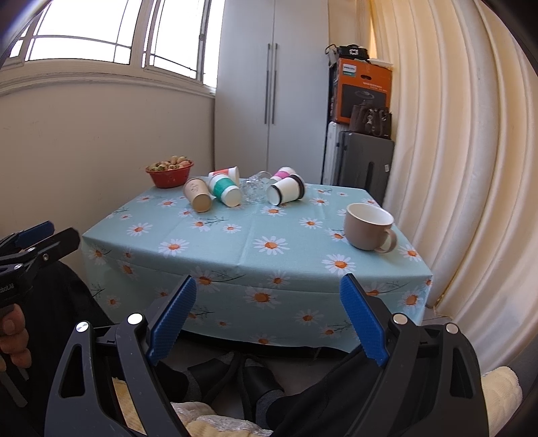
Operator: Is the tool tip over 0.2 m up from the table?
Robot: No
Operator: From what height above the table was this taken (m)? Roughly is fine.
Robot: 0.22 m
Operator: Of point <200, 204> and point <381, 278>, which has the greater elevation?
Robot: Point <200, 204>
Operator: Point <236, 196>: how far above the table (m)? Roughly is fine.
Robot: 0.03 m
